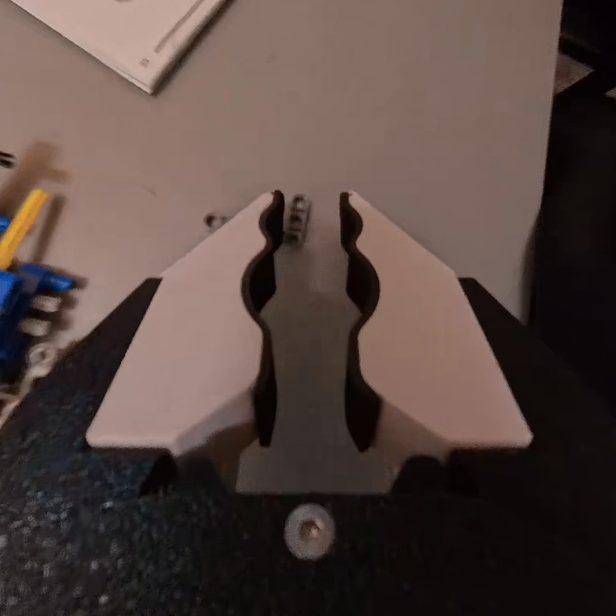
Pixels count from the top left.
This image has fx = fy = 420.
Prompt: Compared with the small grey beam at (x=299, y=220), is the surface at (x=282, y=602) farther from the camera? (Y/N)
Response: N.

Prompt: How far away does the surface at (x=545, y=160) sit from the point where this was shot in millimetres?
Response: ~220 millimetres.

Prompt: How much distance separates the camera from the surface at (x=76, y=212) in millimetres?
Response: ~156 millimetres.

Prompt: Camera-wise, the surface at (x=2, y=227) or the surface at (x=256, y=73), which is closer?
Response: The surface at (x=2, y=227).

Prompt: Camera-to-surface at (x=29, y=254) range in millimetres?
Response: ~153 millimetres.

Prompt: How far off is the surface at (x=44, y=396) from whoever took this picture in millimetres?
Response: ~74 millimetres.

